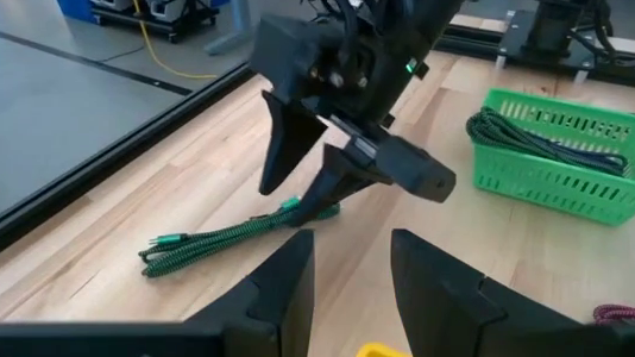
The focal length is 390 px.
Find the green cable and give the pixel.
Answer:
[227, 237]

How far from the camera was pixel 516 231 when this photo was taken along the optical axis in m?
0.330

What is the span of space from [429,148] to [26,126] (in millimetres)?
2360

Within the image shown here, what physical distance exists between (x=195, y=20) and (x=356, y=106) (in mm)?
3140

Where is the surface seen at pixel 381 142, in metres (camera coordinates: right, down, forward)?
(0.040, -0.023, 0.244)

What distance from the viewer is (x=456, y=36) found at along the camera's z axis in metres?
0.634

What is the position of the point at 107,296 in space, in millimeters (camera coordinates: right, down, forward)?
(-160, 90, 292)

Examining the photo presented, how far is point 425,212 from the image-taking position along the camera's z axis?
1.149ft

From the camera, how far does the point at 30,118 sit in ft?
6.958

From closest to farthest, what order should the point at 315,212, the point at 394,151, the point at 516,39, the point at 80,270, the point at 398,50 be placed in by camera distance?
the point at 394,151, the point at 398,50, the point at 315,212, the point at 80,270, the point at 516,39

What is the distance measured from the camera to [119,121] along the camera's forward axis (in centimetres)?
207.3

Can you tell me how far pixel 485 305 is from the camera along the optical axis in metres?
0.063

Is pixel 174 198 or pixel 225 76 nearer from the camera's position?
pixel 174 198

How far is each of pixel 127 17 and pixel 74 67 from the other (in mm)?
621

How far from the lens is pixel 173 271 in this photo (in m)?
0.308

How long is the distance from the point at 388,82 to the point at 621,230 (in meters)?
0.255

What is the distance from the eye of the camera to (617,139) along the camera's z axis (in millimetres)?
370

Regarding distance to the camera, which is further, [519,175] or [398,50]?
[519,175]
